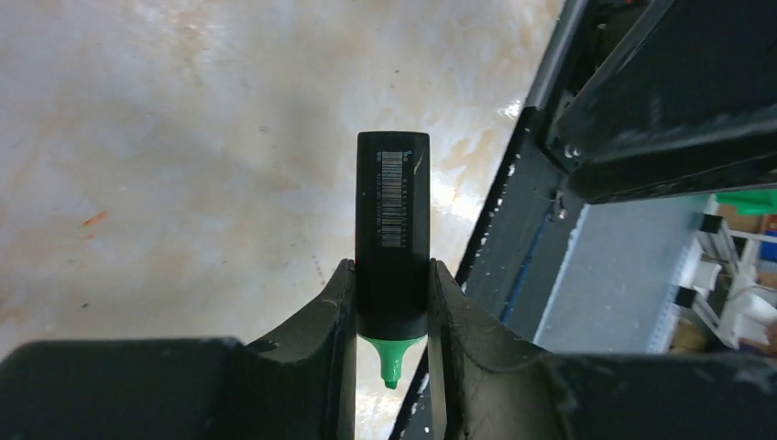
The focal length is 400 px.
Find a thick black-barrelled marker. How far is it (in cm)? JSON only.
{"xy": [392, 156], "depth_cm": 12.8}
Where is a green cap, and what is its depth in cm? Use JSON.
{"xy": [392, 348], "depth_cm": 14.4}
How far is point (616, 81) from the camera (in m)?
0.09
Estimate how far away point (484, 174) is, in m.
0.26
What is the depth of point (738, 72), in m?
0.07
